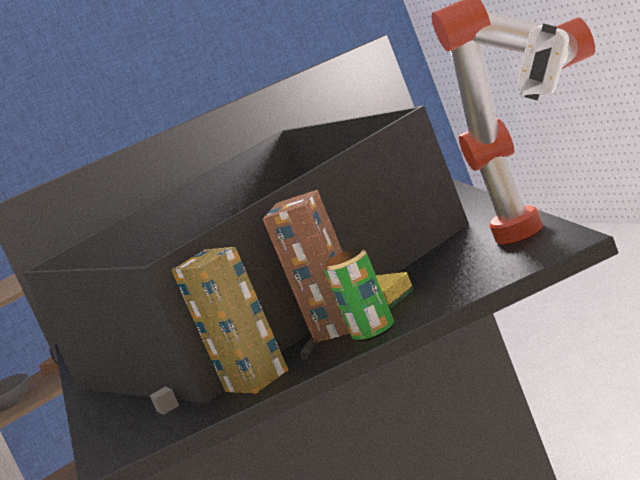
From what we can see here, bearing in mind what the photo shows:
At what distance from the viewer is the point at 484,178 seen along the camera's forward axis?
2057 millimetres

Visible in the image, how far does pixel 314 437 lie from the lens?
2.74 metres

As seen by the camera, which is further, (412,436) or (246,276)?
(412,436)

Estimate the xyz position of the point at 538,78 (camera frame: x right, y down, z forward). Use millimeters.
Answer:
(295, -218, 1783)

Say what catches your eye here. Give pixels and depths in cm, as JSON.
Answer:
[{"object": "box", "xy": [306, 258], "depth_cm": 193.6}, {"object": "can", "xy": [358, 294], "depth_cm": 187.9}]

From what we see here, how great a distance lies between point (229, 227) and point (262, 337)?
0.18 meters

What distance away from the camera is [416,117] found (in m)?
2.19

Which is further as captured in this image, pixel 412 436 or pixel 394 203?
pixel 412 436

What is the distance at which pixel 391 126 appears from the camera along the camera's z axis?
2157mm

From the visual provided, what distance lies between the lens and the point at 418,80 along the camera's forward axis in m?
5.42

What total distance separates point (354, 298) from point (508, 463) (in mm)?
1112

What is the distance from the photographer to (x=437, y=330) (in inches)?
73.97

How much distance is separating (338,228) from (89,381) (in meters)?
0.49

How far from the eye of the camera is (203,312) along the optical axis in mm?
1874

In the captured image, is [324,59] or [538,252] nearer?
[538,252]

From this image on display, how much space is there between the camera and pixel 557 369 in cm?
391.6

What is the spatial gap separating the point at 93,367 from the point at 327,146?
60.8 cm

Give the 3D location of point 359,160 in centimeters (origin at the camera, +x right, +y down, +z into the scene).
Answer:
(6.3, -12.7, 211.3)
